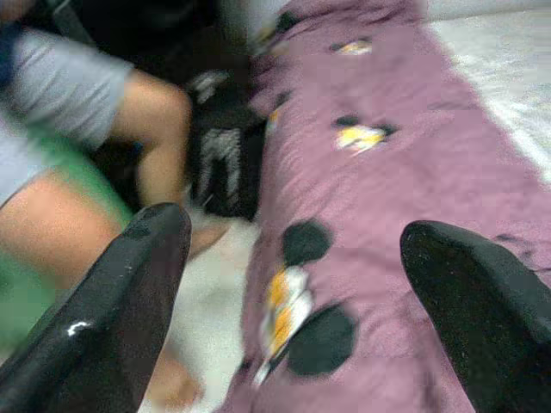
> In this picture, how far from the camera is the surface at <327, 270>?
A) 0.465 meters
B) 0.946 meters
A
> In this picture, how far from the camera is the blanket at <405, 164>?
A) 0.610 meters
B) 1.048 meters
A
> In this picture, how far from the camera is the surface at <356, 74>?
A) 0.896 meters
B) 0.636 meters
A
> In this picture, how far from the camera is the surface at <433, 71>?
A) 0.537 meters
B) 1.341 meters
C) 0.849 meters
C
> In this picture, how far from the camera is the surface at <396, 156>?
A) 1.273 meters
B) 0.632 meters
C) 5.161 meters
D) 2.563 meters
B
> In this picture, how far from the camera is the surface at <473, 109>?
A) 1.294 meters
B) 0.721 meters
B
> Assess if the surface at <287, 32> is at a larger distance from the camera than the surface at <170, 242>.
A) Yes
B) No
A
